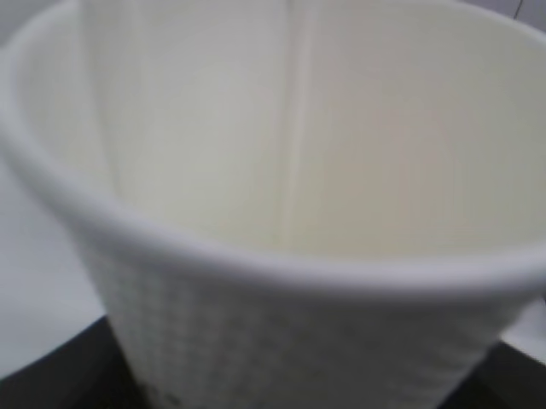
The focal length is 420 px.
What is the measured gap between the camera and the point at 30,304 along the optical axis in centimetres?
22.0

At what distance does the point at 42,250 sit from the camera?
251 millimetres

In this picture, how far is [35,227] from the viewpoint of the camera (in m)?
0.26

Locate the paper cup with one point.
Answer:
(281, 324)

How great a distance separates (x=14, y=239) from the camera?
0.827ft

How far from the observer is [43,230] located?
0.864 ft
